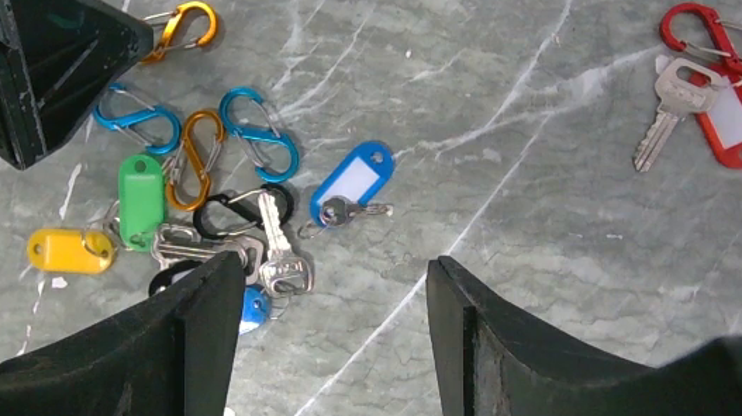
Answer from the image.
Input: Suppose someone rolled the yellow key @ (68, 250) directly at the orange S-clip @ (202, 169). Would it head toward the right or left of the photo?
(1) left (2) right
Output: (2) right
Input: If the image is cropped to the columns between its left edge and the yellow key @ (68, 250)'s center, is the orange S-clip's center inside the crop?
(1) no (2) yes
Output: (1) no
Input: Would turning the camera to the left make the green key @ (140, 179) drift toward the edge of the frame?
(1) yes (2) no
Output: (2) no
